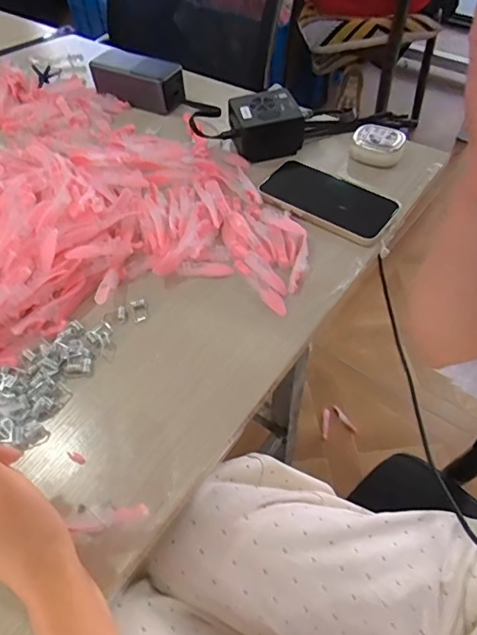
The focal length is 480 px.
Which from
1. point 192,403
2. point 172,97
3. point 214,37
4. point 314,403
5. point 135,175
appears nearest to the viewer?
point 192,403

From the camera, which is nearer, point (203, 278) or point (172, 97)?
point (203, 278)

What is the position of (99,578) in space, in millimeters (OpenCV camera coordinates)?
(-92, 174, 317)

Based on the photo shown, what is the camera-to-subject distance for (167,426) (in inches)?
14.65

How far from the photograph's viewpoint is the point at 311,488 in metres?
0.48

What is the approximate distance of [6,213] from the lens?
0.47 meters

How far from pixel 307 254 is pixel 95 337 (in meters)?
0.22

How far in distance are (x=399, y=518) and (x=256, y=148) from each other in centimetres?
42.1

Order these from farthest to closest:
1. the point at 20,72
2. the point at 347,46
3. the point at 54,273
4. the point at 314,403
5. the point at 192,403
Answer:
1. the point at 347,46
2. the point at 314,403
3. the point at 20,72
4. the point at 54,273
5. the point at 192,403

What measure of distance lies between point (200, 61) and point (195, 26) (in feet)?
0.61

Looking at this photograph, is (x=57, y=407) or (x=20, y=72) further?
(x=20, y=72)

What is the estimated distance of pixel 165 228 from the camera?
477 millimetres

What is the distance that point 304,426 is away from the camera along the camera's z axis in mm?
1143

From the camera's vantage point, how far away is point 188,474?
1.167ft

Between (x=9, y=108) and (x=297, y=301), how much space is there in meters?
0.50

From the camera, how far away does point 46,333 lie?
1.405 feet

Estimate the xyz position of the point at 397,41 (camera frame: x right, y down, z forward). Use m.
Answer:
(0.483, -0.838, 1.441)

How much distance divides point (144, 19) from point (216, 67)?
0.40 meters

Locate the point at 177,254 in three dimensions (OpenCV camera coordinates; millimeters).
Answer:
(-60, -62, 462)

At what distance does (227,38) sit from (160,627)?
1.85 m

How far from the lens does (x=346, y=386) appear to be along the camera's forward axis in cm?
119.9

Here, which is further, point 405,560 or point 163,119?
point 163,119

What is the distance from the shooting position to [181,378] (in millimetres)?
398
